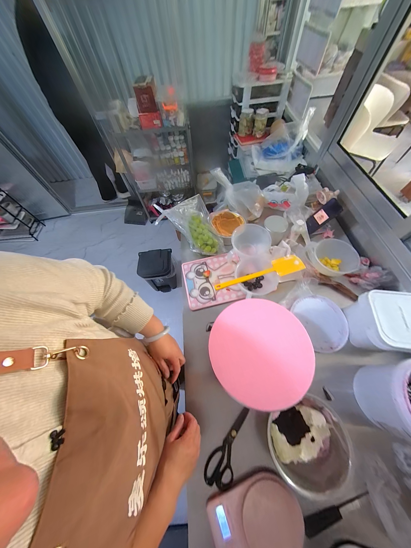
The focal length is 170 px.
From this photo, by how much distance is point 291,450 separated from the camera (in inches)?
17.58

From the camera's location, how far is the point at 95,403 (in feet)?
0.722

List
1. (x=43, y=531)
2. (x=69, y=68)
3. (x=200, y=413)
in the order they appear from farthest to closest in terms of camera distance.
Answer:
(x=69, y=68), (x=200, y=413), (x=43, y=531)

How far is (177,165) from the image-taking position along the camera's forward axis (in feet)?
5.077

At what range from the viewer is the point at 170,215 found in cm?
75.0

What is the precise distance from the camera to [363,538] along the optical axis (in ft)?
1.375

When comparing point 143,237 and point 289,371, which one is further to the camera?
point 143,237

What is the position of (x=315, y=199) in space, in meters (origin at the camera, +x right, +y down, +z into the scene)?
(0.567, -0.387, 0.900)

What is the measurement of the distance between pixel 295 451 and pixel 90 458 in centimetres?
49.7

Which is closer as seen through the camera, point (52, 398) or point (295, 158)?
point (52, 398)

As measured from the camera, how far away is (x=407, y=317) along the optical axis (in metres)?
0.505

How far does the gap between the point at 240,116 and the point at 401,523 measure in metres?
1.806

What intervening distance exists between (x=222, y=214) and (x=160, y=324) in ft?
1.902

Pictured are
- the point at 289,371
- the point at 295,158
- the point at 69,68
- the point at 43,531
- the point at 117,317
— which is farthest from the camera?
the point at 69,68

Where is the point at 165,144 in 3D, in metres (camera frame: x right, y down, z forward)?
(-0.342, -1.126, 1.508)

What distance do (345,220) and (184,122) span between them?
117.0cm

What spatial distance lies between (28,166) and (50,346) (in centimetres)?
232.1

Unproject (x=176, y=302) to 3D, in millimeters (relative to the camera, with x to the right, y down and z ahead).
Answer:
(-243, 242, 1483)

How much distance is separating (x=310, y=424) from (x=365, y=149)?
2256 mm

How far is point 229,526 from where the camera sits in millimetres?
414

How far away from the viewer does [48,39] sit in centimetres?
130.6

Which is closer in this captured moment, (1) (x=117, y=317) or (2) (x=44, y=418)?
(2) (x=44, y=418)

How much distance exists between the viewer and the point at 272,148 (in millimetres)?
1074
